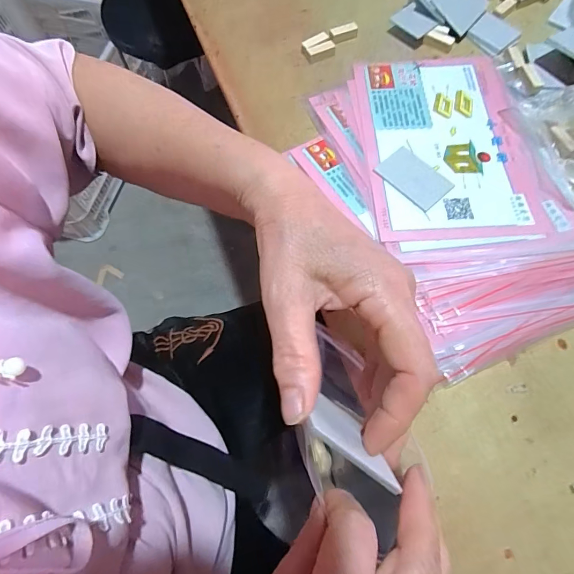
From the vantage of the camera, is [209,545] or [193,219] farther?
[193,219]

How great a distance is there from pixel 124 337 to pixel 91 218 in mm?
950

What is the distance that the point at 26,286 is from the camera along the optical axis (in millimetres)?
240

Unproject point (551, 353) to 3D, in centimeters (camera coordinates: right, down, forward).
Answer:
(19.9, 5.0, 28.6)

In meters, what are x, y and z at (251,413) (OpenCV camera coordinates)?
(-0.039, 0.141, 0.422)

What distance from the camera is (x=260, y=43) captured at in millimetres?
415

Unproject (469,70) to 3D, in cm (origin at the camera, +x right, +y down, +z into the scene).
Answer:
(18.7, -22.1, 38.8)

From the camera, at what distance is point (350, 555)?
157 millimetres

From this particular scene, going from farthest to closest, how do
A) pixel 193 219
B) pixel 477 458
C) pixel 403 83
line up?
pixel 193 219 → pixel 403 83 → pixel 477 458

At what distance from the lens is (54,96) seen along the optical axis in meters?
0.255

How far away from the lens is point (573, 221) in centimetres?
31.5

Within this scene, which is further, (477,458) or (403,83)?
(403,83)

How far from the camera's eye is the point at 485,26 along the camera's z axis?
41.1cm

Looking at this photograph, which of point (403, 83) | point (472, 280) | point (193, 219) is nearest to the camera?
point (472, 280)

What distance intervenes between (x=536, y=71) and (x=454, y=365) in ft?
1.044

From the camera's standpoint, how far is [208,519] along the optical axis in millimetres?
321

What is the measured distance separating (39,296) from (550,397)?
36.6 cm

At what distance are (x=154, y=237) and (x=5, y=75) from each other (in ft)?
3.263

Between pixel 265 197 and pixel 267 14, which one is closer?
pixel 265 197

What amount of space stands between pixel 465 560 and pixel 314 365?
18.0cm

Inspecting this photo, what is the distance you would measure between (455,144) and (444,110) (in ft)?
0.142

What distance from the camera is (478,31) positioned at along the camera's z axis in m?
0.409

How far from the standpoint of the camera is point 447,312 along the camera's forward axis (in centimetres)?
28.6
